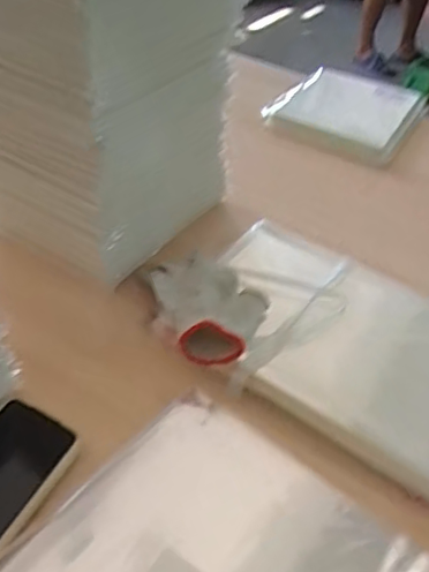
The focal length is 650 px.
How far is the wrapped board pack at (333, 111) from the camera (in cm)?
118.2
